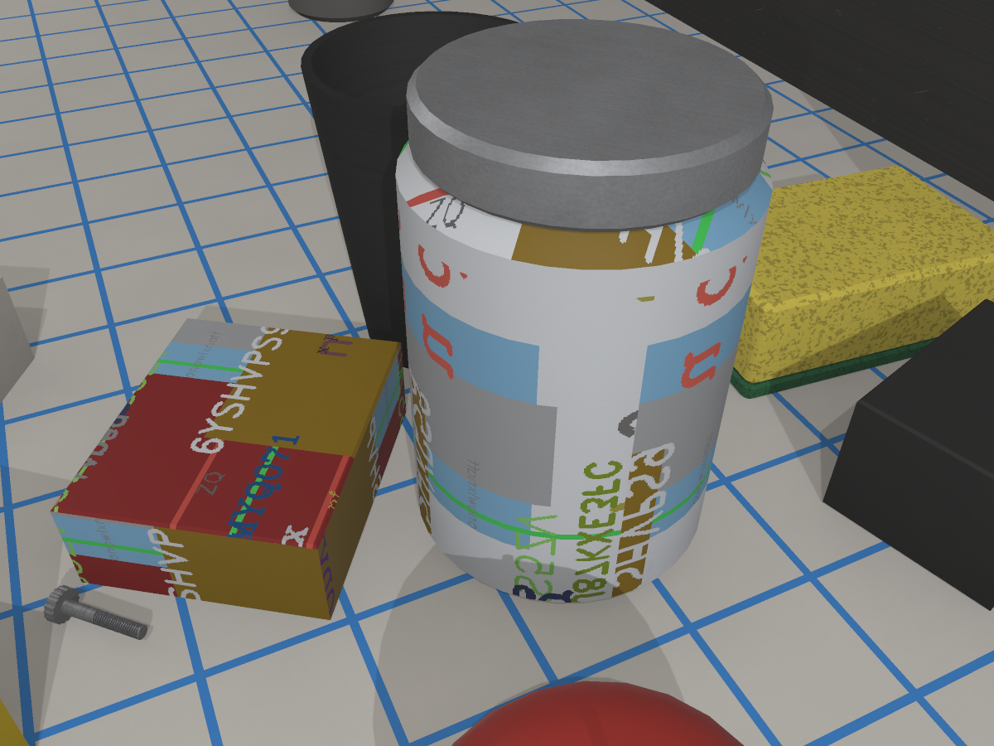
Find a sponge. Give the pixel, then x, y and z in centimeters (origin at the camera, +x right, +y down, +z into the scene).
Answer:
(857, 278), at (11.7, -3.0, 30.2)

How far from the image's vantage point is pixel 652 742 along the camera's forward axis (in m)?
0.151

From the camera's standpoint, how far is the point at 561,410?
201 millimetres

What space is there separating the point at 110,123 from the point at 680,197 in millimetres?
389

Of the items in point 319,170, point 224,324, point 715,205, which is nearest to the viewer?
point 715,205

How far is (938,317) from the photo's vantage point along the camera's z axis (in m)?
0.322

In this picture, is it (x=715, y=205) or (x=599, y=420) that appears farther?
(x=599, y=420)

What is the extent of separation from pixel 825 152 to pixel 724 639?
295mm

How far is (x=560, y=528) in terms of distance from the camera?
225 mm

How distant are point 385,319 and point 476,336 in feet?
0.401

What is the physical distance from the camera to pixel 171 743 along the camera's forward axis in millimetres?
220

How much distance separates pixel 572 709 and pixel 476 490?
0.076 meters

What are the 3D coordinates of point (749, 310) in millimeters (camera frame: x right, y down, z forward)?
(81, -20, 299)

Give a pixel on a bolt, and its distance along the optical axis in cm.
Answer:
(70, 607), 24.1 cm

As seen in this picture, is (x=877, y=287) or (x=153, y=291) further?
(x=153, y=291)

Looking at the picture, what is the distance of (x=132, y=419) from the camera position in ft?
0.854

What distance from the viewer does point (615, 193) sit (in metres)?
0.170

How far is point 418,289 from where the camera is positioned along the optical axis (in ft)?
0.674

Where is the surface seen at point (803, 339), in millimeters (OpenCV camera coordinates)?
(100, -11, 304)
